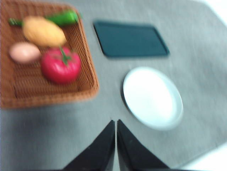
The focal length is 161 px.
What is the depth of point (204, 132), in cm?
47.3
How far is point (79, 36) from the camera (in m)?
0.417
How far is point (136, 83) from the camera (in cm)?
47.1
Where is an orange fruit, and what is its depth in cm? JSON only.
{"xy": [43, 31], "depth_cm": 36.6}
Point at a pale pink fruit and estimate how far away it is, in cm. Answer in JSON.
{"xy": [24, 53], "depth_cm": 34.6}
